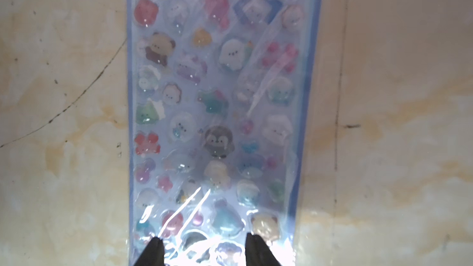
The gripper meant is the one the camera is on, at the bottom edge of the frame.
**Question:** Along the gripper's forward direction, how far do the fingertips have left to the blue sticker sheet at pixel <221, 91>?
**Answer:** 4.4 cm.

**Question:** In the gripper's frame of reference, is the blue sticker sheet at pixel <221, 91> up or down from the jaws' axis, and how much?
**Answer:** 5.4 cm up.

